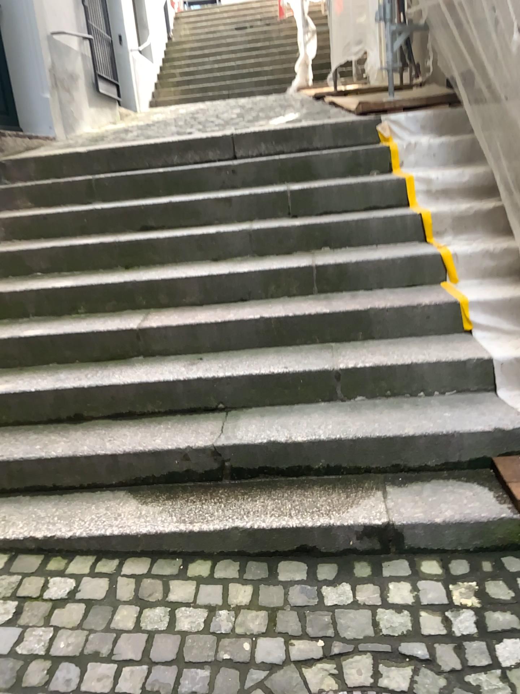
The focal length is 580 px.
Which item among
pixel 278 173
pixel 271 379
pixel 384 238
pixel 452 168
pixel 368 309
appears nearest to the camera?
pixel 271 379

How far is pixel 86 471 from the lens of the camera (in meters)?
2.32

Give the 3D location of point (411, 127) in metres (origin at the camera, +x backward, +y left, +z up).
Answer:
(-3.65, -0.96, 1.33)

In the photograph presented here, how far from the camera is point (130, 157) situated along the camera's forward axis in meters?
3.89

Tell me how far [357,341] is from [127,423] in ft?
3.54

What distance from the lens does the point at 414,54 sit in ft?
13.0

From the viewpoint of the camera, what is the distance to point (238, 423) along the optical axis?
237 centimetres

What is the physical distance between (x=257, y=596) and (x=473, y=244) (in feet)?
6.65

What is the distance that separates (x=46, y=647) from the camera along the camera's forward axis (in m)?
1.69

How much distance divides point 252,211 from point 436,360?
5.10ft

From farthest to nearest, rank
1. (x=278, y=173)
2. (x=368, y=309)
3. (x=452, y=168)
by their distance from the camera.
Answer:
(x=278, y=173) → (x=452, y=168) → (x=368, y=309)

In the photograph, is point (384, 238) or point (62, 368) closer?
point (62, 368)

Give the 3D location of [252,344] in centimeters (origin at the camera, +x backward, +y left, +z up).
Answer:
(-270, 3, -2)

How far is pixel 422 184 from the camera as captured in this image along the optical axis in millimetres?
3367

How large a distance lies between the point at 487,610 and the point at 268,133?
300cm

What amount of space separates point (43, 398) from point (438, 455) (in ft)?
5.61

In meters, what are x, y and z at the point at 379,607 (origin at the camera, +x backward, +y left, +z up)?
(-1.75, -0.36, -0.81)

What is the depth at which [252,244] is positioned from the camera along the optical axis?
10.5ft

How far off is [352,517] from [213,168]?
8.33ft

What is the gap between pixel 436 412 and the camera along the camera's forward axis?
229 centimetres

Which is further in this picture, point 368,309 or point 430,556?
point 368,309

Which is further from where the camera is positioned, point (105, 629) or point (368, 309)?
point (368, 309)

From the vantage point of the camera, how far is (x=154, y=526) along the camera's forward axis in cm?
207
